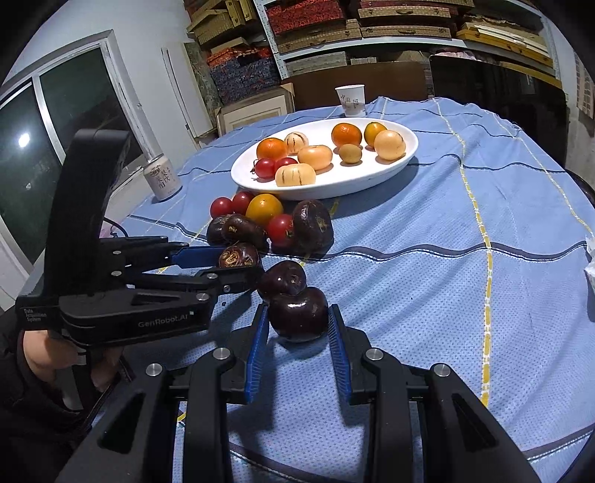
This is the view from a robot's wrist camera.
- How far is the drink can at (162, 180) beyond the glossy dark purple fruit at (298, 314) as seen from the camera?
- 278 millimeters.
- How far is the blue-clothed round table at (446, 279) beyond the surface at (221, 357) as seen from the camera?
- 58 millimeters.
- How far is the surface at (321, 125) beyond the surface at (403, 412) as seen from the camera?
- 321 millimeters.
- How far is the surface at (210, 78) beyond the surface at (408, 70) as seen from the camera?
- 468 millimeters.
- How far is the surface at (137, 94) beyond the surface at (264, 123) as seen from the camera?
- 233 millimeters.
